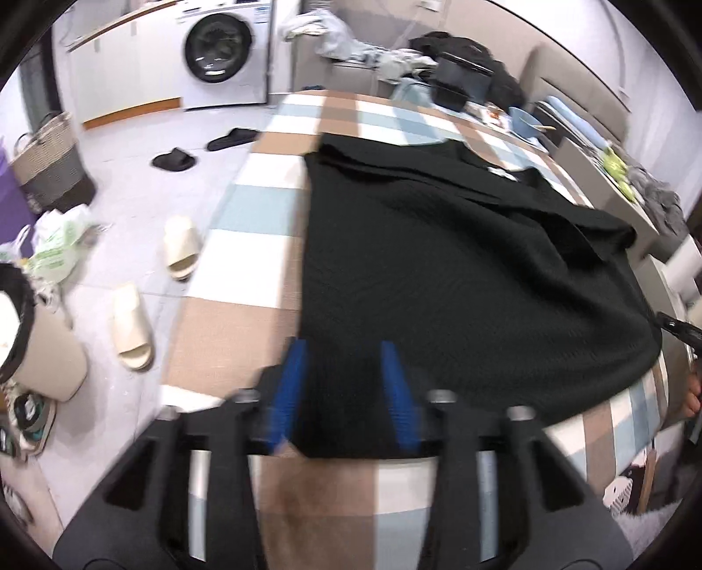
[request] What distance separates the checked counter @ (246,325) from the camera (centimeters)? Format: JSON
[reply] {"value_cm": 18.0}
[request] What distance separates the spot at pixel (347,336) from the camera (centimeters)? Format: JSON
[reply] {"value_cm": 15.7}
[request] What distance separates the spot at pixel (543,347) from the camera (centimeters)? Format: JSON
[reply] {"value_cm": 17.4}
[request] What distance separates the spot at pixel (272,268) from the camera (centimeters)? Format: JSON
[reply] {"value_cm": 21.3}
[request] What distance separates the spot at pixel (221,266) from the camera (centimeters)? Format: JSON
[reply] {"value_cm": 20.6}
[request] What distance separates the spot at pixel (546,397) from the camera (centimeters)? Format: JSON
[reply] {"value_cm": 14.9}
